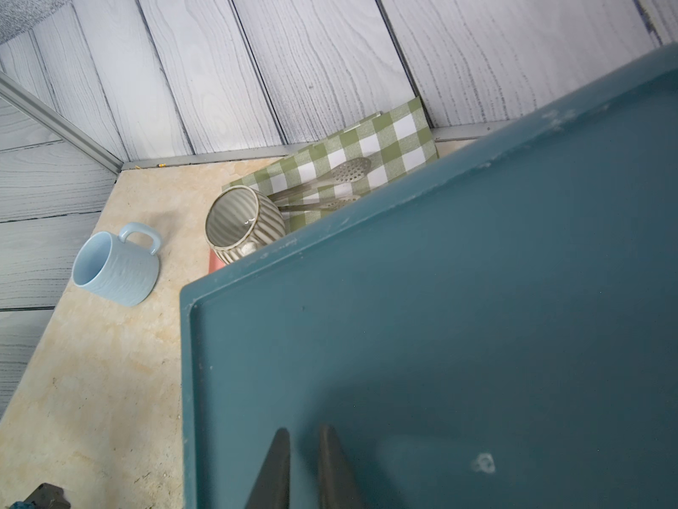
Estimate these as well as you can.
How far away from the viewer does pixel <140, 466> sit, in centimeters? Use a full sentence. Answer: From the viewpoint of this photo, pixel <140, 466> is 33.5 centimeters away.
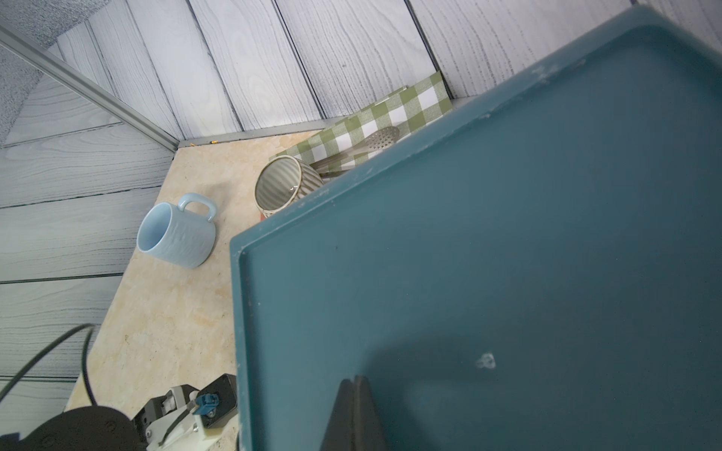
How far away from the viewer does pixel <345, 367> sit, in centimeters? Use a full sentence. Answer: From the viewpoint of this photo, pixel <345, 367> is 10.1 centimeters away.
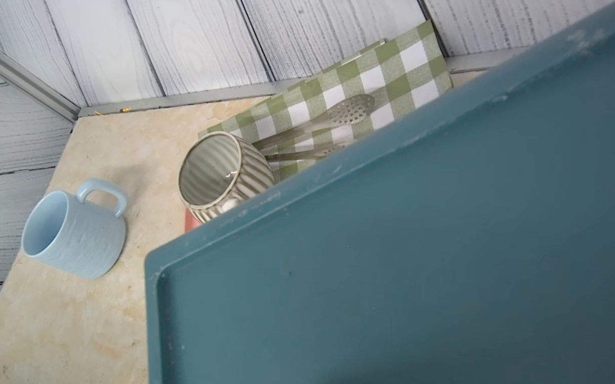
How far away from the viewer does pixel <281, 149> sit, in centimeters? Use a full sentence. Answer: From the viewpoint of this photo, pixel <281, 149> is 43.9 centimeters away.
